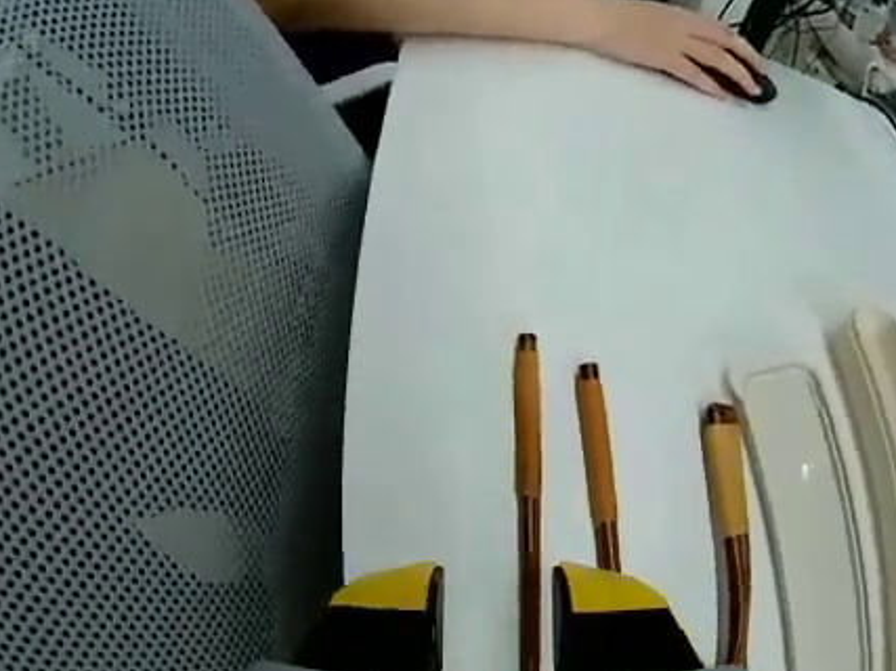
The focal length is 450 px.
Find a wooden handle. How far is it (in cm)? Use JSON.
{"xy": [529, 357], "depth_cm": 17.3}
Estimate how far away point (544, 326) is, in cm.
18.1
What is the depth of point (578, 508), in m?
0.15
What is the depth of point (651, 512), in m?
0.15
